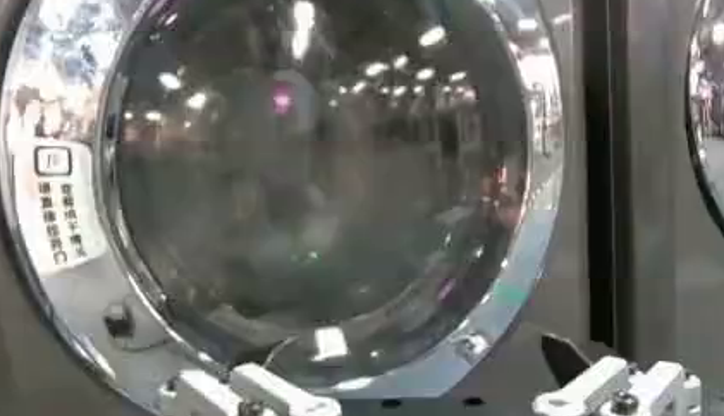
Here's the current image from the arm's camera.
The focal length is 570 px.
Input: Tell me the distance from the viewpoint to the spot at (673,320).
Output: 74.8 centimeters
Input: Tell me the distance from the viewpoint to the spot at (107,104).
Output: 45.4 centimeters
Input: Tell me the distance from the viewpoint to the spot at (559,299).
Output: 71.6 centimeters
Input: Tell me the distance from the viewpoint to the spot at (515,16).
Output: 58.8 centimeters
Input: Tell me the distance from the viewpoint to the spot at (169,354).
Output: 49.0 centimeters
Input: Tell me the distance from the viewpoint to the spot at (525,243).
Output: 63.0 centimeters
Input: Find the distance between the spot at (683,83) and the camera.
Output: 70.8 centimeters
